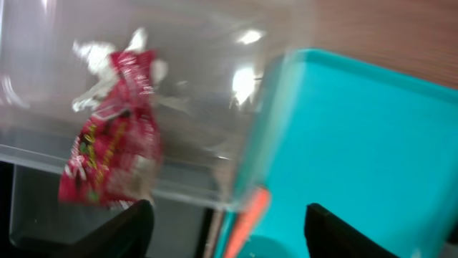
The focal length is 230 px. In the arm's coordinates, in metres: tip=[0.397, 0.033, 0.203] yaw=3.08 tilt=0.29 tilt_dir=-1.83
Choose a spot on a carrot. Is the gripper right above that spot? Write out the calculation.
Carrot: at (243, 226)
Spot straight below the gripper: (219, 129)
Offset right in the image ≈ 0.031 m
Offset up in the image ≈ -0.123 m
Image right, in the arm's axes = (cos(yaw), sin(yaw)) = (cos(3.08), sin(3.08)) = (-0.998, 0.062)
Image up, in the arm's axes = (-sin(yaw), cos(yaw)) = (-0.062, -0.998)
Move = offset right × image right + offset up × image up = 0.031 × (-0.998, 0.062) + (-0.123) × (-0.062, -0.998) = (-0.023, 0.125) m
Target = tip + move = (0.397, 0.033) + (-0.023, 0.125) = (0.374, 0.158) m
Length of the move = √((-0.023)² + 0.125²) = 0.127 m
Lined up (within 0.02 m)? 0.127 ≥ 0.02, so no
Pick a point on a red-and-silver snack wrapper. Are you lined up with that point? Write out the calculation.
Red-and-silver snack wrapper: at (111, 143)
Spot straight below the gripper: (219, 129)
Offset right in the image ≈ -0.094 m
Offset up in the image ≈ 0.004 m
Image right, in the arm's axes = (cos(yaw), sin(yaw)) = (cos(3.08), sin(3.08)) = (-0.998, 0.062)
Image up, in the arm's axes = (-sin(yaw), cos(yaw)) = (-0.062, -0.998)
Move = offset right × image right + offset up × image up = -0.094 × (-0.998, 0.062) + 0.004 × (-0.062, -0.998) = (0.094, -0.010) m
Target = tip + move = (0.397, 0.033) + (0.094, -0.010) = (0.491, 0.023) m
Length of the move = √(0.094² + (-0.010)²) = 0.095 m
Lined up (within 0.02 m)? 0.095 ≥ 0.02, so no
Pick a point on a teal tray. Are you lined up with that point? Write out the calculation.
Teal tray: at (358, 122)
Spot straight below the gripper: (219, 129)
Offset right in the image ≈ 0.183 m
Offset up in the image ≈ 0.009 m
Image right, in the arm's axes = (cos(yaw), sin(yaw)) = (cos(3.08), sin(3.08)) = (-0.998, 0.062)
Image up, in the arm's axes = (-sin(yaw), cos(yaw)) = (-0.062, -0.998)
Move = offset right × image right + offset up × image up = 0.183 × (-0.998, 0.062) + 0.009 × (-0.062, -0.998) = (-0.183, 0.002) m
Target = tip + move = (0.397, 0.033) + (-0.183, 0.002) = (0.214, 0.035) m
Length of the move = √((-0.183)² + 0.002²) = 0.183 m
Lined up (within 0.02 m)? 0.183 ≥ 0.02, so no
